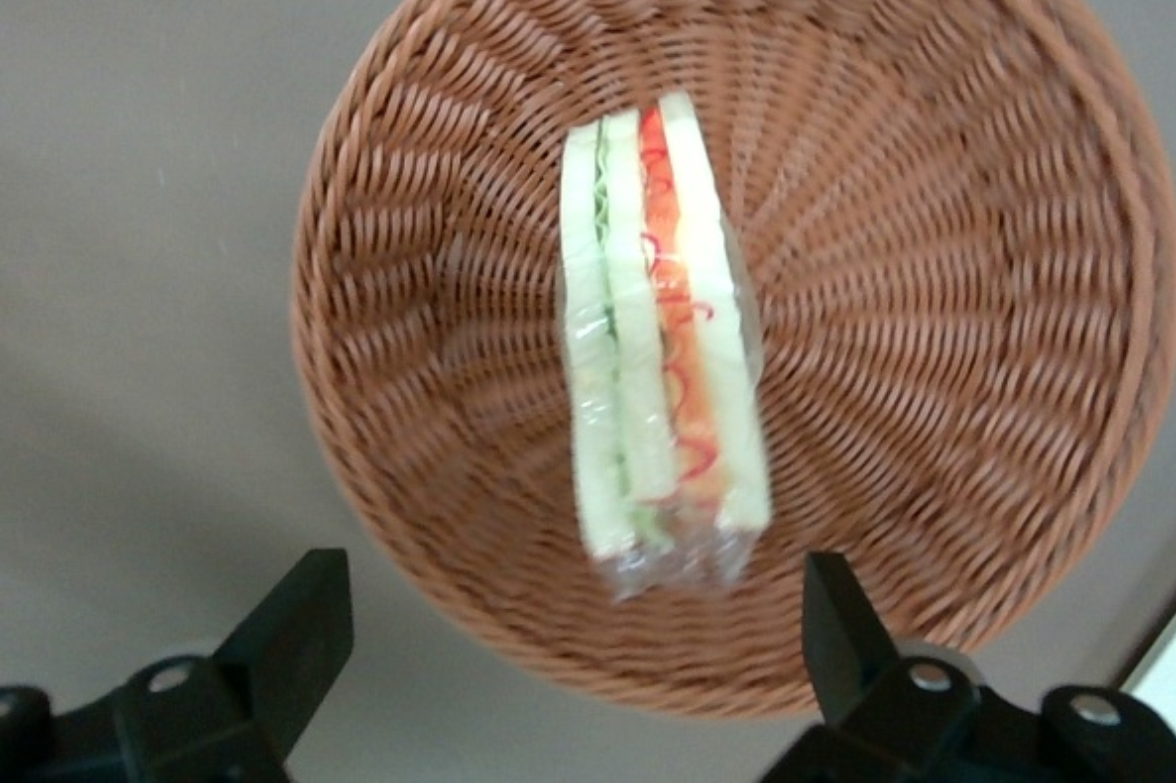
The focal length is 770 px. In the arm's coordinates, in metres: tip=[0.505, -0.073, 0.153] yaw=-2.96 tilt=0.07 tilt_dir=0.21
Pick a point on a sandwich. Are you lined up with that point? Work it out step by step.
Sandwich: pixel (663, 339)
Going straight down, the gripper lands at: (599, 507)
Error right in the picture ≈ 0.015 m
Error up in the picture ≈ 0.038 m
Picture right, in the arm's axes = (cos(yaw), sin(yaw)) = (cos(-2.96), sin(-2.96)) = (-0.984, -0.181)
Picture up, in the arm's axes = (-sin(yaw), cos(yaw)) = (0.181, -0.984)
Move = error right * picture right + error up * picture up = 0.015 * (-0.984, -0.181) + 0.038 * (0.181, -0.984) = (-0.008, -0.040) m
Target = tip + move = (0.505, -0.073) + (-0.008, -0.040) = (0.497, -0.113) m
Distance to move = sqrt((-0.008)^2 + (-0.040)^2) = 0.041 m
Lined up (within 0.02 m)? 0.041 >= 0.02, so no
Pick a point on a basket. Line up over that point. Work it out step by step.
Basket: pixel (952, 127)
Going straight down, the gripper lands at: (599, 507)
Error right in the picture ≈ 0.117 m
Error up in the picture ≈ 0.099 m
Picture right, in the arm's axes = (cos(yaw), sin(yaw)) = (cos(-2.96), sin(-2.96)) = (-0.984, -0.181)
Picture up, in the arm's axes = (-sin(yaw), cos(yaw)) = (0.181, -0.984)
Move = error right * picture right + error up * picture up = 0.117 * (-0.984, -0.181) + 0.099 * (0.181, -0.984) = (-0.097, -0.119) m
Target = tip + move = (0.505, -0.073) + (-0.097, -0.119) = (0.408, -0.192) m
Distance to move = sqrt((-0.097)^2 + (-0.119)^2) = 0.154 m
Lined up before the move (within 0.02 m)? 0.154 >= 0.02, so no
